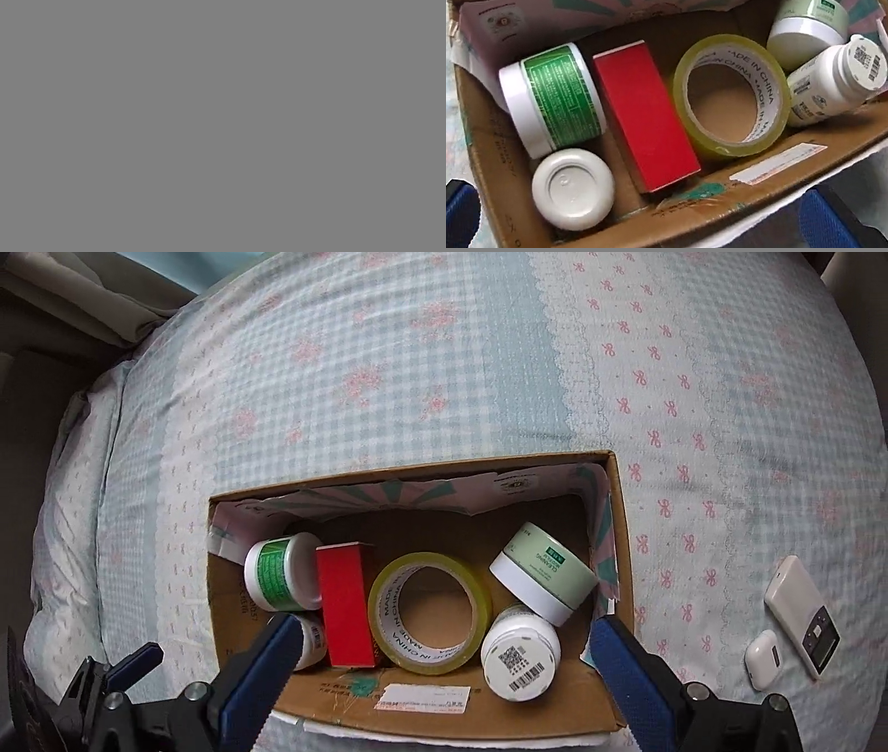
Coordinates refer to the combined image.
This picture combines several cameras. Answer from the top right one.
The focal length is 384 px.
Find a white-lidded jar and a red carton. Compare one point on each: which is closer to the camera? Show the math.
White-lidded jar: at (574, 190), depth ≈ 23.1 cm
Red carton: at (645, 125), depth ≈ 26.0 cm
Comparison: 23.1 < 26.0
Closer: white-lidded jar
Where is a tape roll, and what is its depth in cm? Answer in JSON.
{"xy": [731, 98], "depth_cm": 32.4}
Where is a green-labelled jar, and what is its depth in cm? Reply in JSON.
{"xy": [555, 98], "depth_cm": 23.3}
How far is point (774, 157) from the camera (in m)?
0.260
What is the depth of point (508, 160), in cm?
22.7
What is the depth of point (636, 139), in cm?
25.7
